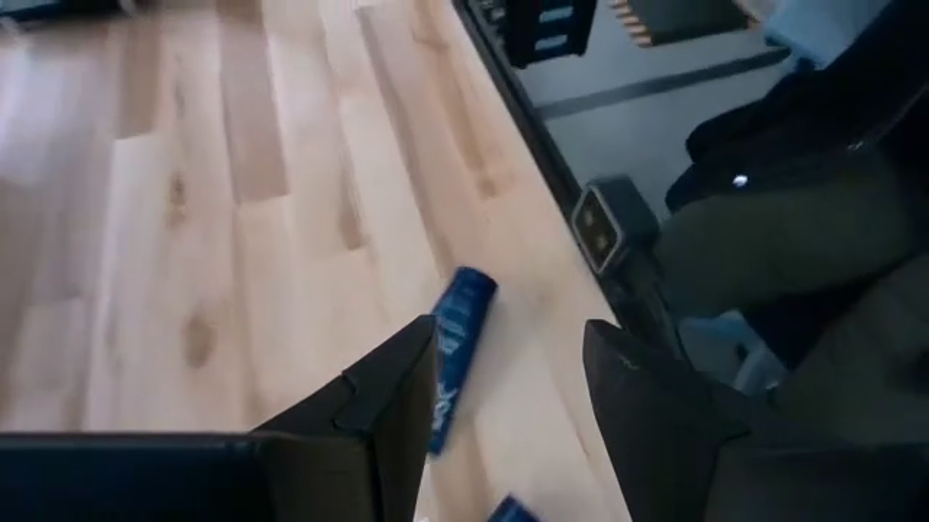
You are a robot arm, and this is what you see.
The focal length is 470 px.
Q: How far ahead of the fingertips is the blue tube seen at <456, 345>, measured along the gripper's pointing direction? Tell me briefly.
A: That'd be 13.6 cm.
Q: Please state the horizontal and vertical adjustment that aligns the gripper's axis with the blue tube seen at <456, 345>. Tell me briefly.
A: Move the gripper 1.7 cm left and 7.7 cm down.
